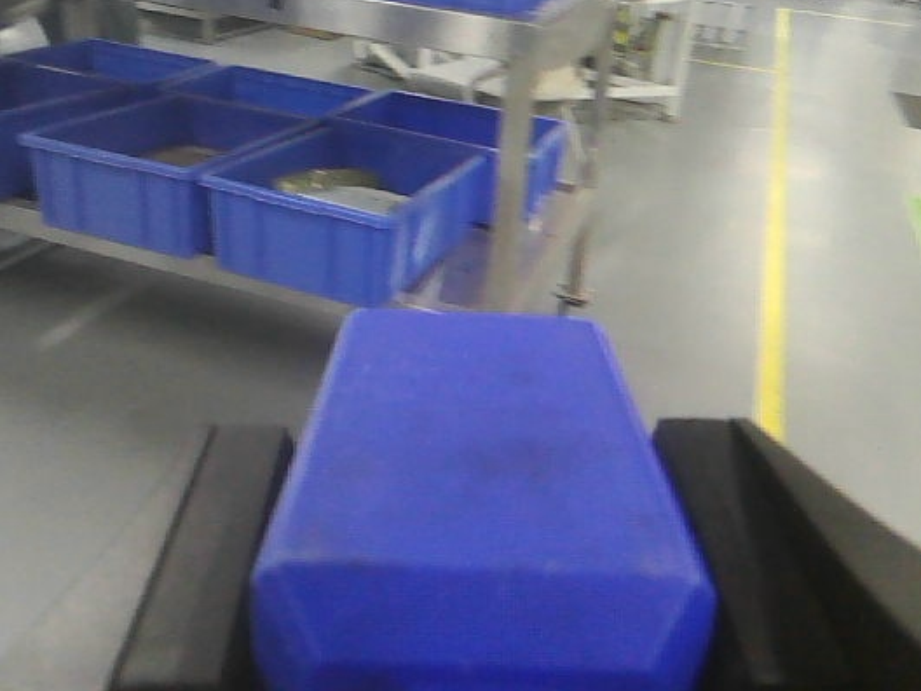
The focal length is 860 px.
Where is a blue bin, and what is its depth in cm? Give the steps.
Position in the image: (478, 534)
Opposite edges: (279, 501), (677, 501)
Size in the image = 677 - 279 = 398 px
Real size ≈ 4.2 cm
Depth = focal length · real size / size in the image = 860 · 4.2 / 398 = 9.1 cm
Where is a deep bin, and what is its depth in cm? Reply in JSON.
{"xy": [102, 187], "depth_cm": 144.8}
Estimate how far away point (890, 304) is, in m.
2.583
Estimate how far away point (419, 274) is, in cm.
141.6
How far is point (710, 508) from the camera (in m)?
0.097
